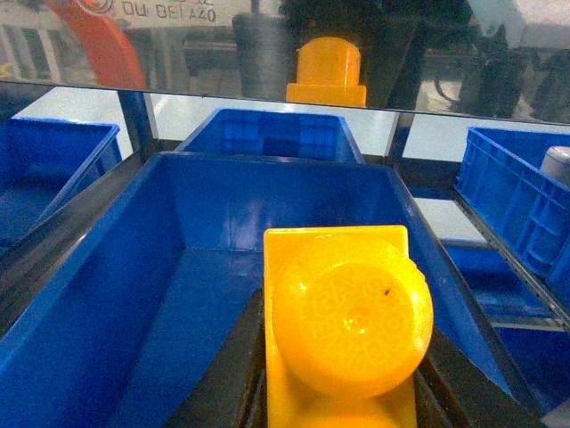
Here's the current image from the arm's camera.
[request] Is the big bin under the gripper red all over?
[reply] No, that bin is blue.
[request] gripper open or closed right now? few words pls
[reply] Closed on a yellow-orange object
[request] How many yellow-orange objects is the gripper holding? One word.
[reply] One
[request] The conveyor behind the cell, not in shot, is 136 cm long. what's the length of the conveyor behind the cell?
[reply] The conveyor behind the cell is 136 cm long.
[request] Estimate how far from the lens the yellow block at x=356, y=295 is. Answer in a sentence.
[reply] Its depth is about 6.6 centimetres.
